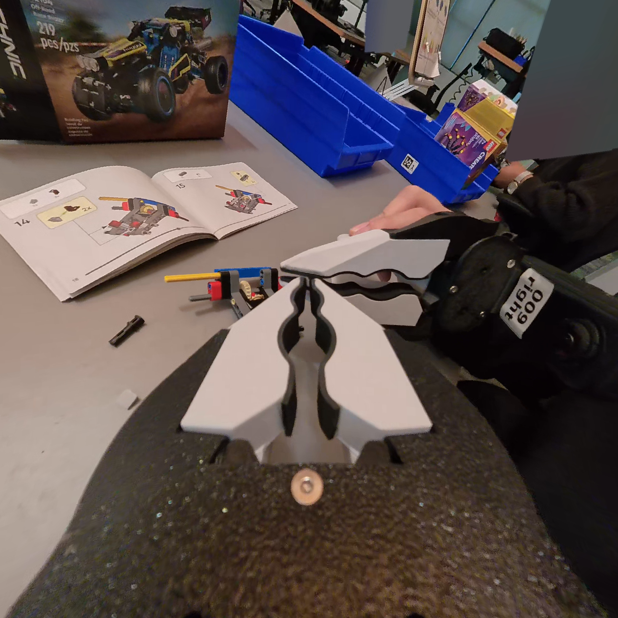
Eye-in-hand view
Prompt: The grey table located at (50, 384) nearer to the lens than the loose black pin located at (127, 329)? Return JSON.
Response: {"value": true}

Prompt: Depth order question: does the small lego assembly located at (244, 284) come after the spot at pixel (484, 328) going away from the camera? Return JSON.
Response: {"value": false}

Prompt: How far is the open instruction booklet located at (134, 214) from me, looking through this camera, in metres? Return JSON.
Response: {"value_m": 0.213}

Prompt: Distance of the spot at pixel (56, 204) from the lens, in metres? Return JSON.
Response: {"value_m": 0.202}

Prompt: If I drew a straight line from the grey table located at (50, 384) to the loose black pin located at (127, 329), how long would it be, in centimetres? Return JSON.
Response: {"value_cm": 4.7}

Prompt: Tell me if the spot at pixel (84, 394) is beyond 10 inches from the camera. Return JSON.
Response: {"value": false}

